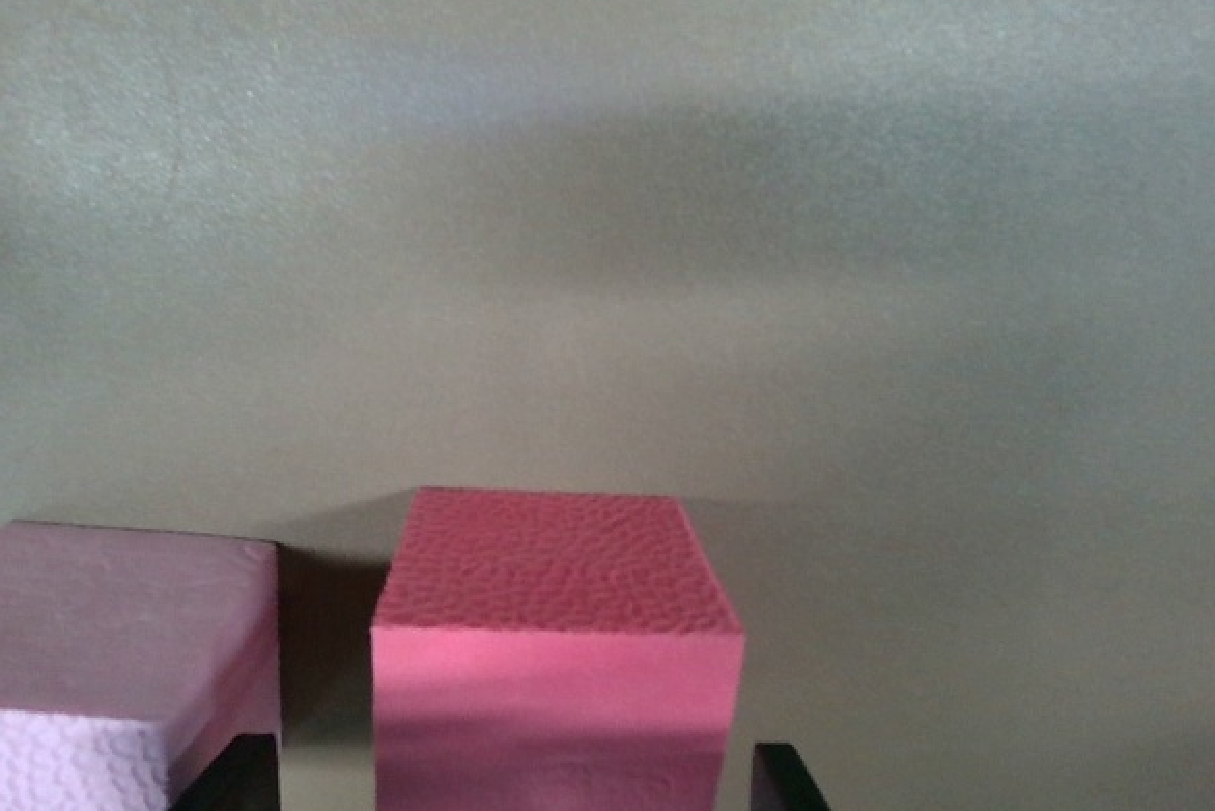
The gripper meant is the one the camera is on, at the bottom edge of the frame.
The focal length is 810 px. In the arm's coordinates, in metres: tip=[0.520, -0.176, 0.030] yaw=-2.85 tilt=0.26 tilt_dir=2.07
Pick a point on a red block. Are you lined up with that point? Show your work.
Red block: at (558, 741)
Where the gripper would land: (515, 783)
Offset right in the picture ≈ 0.008 m
Offset up in the picture ≈ 0.027 m
Picture right, in the arm's axes = (cos(yaw), sin(yaw)) = (cos(-2.85), sin(-2.85)) = (-0.958, -0.287)
Picture up, in the arm's axes = (-sin(yaw), cos(yaw)) = (0.287, -0.958)
Move = offset right * picture right + offset up * picture up = 0.008 * (-0.958, -0.287) + 0.027 * (0.287, -0.958) = (0.000, -0.028) m
Goal = tip + move = (0.520, -0.176) + (0.000, -0.028) = (0.520, -0.204) m
Length of the move = sqrt(0.000^2 + (-0.028)^2) = 0.028 m
Lined up (within 0.02 m)? 0.028 >= 0.02, so no
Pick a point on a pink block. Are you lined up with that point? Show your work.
Pink block: at (83, 677)
Where the gripper would land: (515, 783)
Offset right in the picture ≈ -0.071 m
Offset up in the picture ≈ 0.038 m
Picture right, in the arm's axes = (cos(yaw), sin(yaw)) = (cos(-2.85), sin(-2.85)) = (-0.958, -0.287)
Picture up, in the arm's axes = (-sin(yaw), cos(yaw)) = (0.287, -0.958)
Move = offset right * picture right + offset up * picture up = -0.071 * (-0.958, -0.287) + 0.038 * (0.287, -0.958) = (0.079, -0.016) m
Goal = tip + move = (0.520, -0.176) + (0.079, -0.016) = (0.599, -0.192) m
Length of the move = sqrt(0.079^2 + (-0.016)^2) = 0.081 m
Lined up (within 0.02 m)? 0.081 >= 0.02, so no
